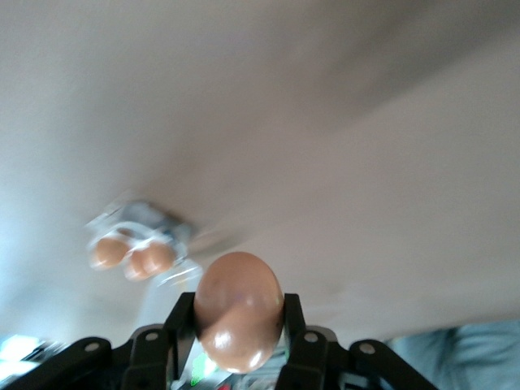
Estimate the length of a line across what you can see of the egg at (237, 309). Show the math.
Physical size ≈ 5.2 cm
Edge pixels: (234, 371), (241, 252)
Apparent size = √((241 - 234)² + (371 - 252)²) = 119 px
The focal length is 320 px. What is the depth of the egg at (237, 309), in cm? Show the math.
Distance from the camera = focal length × physical size / apparent size = 320 × 5.2 / 119 = 14.0 cm
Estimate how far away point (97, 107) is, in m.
0.270
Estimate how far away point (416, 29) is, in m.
0.202
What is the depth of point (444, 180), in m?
0.313
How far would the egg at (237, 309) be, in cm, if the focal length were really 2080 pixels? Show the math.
Distance from the camera = focal length × physical size / apparent size = 2080 × 5.2 / 119 = 90.9 cm
